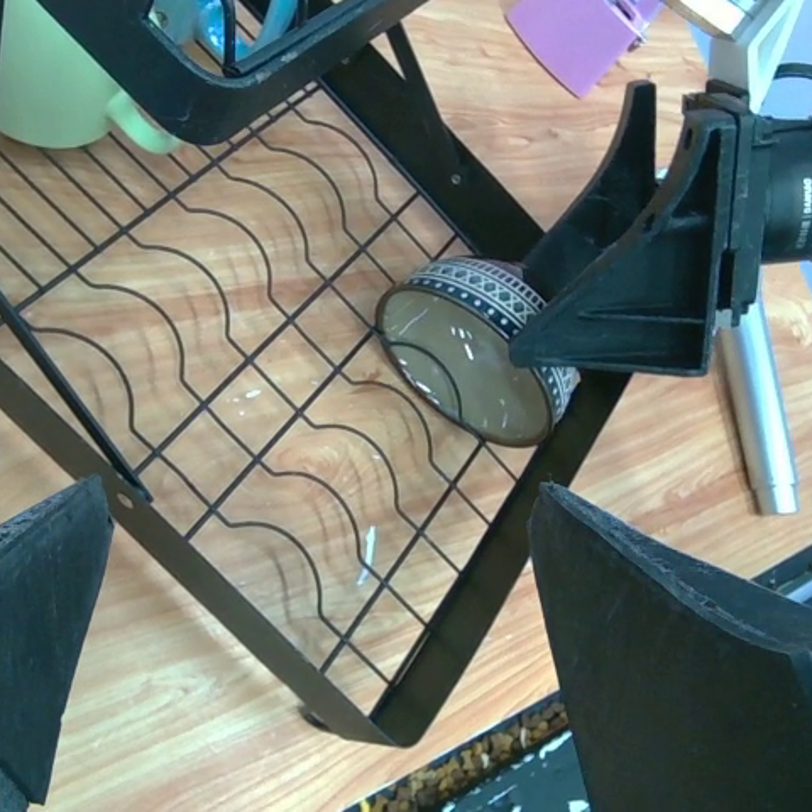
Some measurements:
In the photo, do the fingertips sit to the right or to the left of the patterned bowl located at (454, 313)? left
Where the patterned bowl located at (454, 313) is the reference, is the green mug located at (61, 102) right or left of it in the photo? left
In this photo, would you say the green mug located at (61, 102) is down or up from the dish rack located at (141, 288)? up
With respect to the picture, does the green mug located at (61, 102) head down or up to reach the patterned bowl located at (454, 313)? down
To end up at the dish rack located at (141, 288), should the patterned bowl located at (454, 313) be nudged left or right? left
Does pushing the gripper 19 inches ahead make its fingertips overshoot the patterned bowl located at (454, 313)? yes
